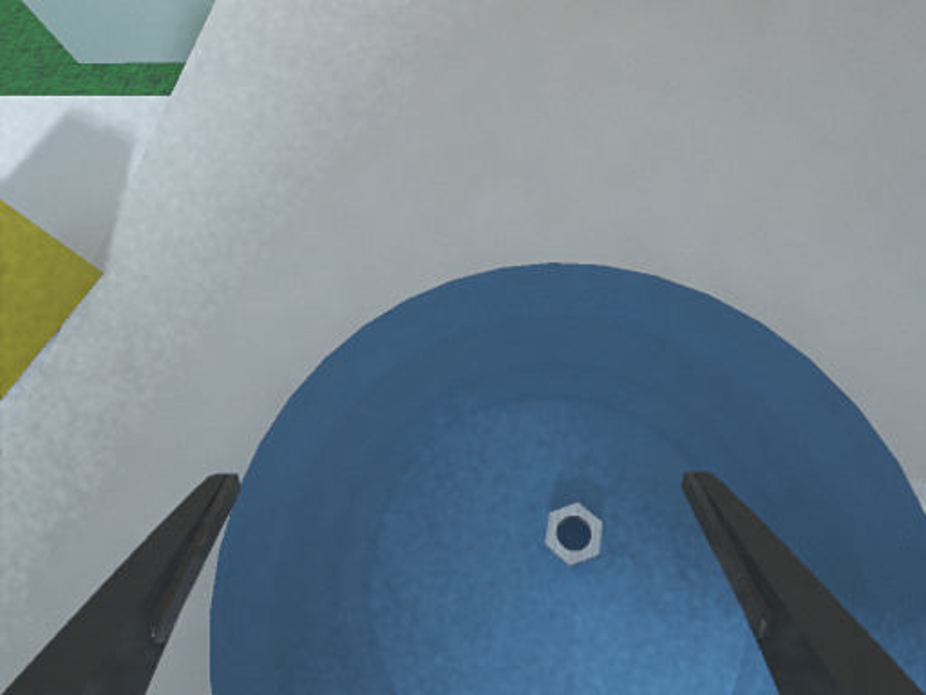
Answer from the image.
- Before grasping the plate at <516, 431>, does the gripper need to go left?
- No
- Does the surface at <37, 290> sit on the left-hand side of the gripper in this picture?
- Yes
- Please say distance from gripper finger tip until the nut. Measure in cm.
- 3.4 centimetres
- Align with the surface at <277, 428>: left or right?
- Left
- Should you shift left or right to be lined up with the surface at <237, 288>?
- Left
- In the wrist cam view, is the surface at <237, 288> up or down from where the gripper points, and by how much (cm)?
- Up 1.0 centimetres
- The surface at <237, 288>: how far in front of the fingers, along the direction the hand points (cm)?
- 8.9 centimetres
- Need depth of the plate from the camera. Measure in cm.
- 16.2 centimetres
